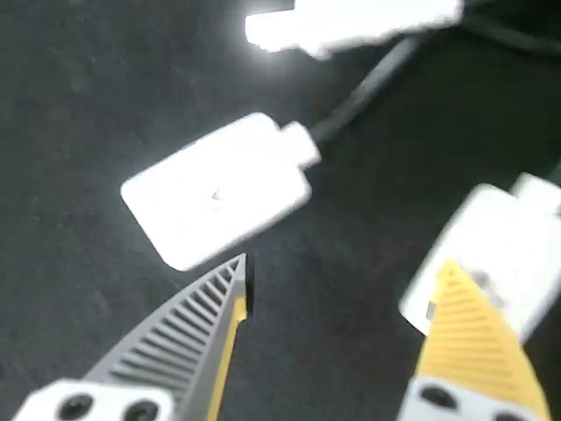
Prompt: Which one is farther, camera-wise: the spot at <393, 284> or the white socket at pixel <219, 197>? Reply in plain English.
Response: As for the spot at <393, 284> and the white socket at pixel <219, 197>, the farther away is the spot at <393, 284>.

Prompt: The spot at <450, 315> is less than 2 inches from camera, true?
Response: nope

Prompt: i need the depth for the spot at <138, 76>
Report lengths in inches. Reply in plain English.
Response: The spot at <138, 76> sits 5.1 inches from the camera.

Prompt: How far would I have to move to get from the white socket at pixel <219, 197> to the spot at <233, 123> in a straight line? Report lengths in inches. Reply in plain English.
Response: Between the white socket at pixel <219, 197> and the spot at <233, 123>, the distance is 1.1 inches.

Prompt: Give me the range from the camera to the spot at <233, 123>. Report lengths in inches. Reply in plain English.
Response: The estimated depth of the spot at <233, 123> from the camera is 5.1 inches.

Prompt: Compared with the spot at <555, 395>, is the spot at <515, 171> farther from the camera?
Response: nope

